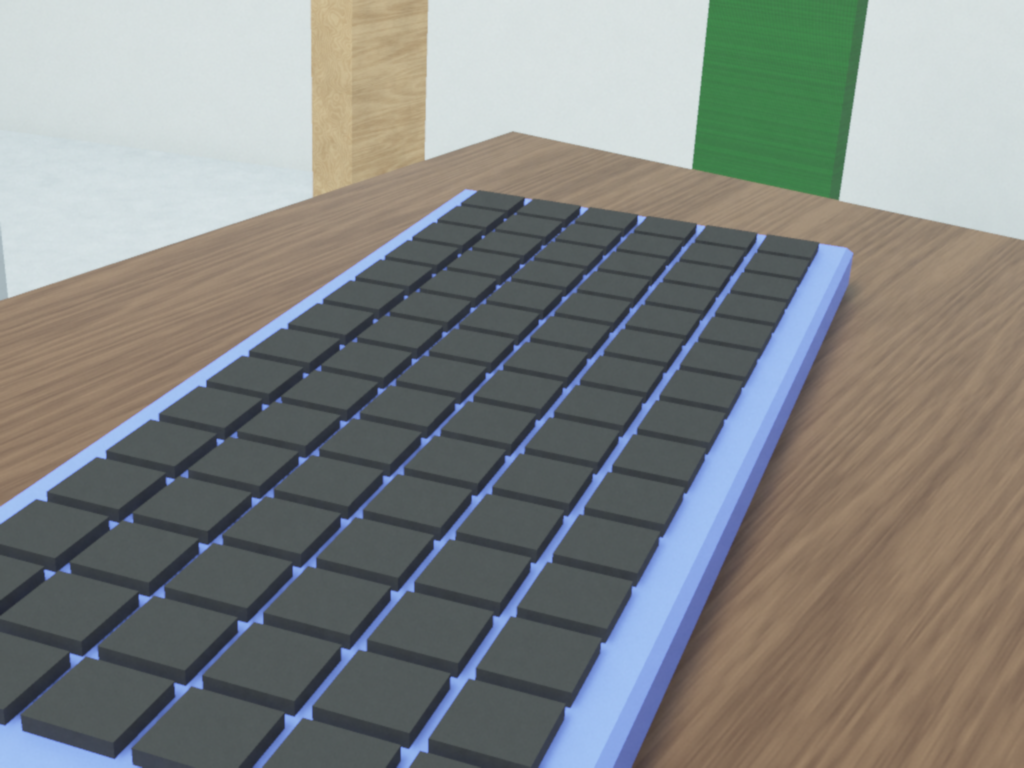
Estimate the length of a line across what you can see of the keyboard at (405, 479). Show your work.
True span ~ 15.0 cm
Opposite edges: (42, 479), (760, 479)
Apparent span = 760 - 42 = 718 px
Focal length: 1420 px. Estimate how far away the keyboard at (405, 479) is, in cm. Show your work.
Depth = focal length * true span / apparent span = 1420 * 15.0 / 718 = 29.7 cm
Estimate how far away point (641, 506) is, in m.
0.28
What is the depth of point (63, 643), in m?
0.23
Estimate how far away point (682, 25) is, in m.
3.37
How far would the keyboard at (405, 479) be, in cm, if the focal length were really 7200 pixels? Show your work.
Depth = focal length * true span / apparent span = 7200 * 15.0 / 718 = 150.4 cm
